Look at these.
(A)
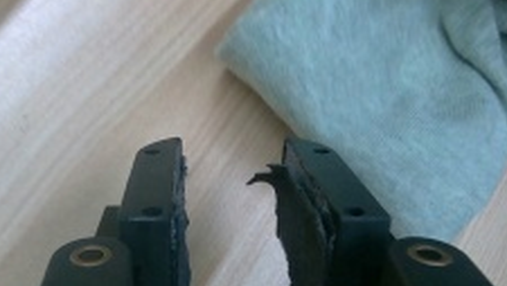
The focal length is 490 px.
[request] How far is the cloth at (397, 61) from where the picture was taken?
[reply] about 13.4 cm
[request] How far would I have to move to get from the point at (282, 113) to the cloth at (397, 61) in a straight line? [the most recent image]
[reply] about 3.9 cm
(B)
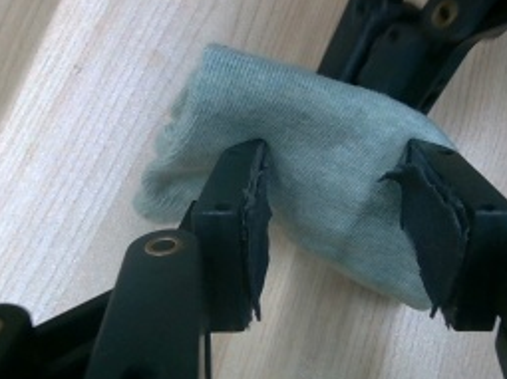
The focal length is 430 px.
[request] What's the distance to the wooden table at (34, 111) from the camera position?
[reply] about 14.7 cm
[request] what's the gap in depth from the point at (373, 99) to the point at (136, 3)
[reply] about 7.0 cm
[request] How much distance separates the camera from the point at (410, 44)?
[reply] about 8.8 cm
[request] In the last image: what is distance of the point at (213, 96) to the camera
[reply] about 8.1 cm
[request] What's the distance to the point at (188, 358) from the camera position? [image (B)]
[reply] about 5.2 cm
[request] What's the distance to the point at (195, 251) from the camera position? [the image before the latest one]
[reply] about 12.6 cm
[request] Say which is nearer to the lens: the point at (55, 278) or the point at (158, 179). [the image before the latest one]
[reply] the point at (55, 278)
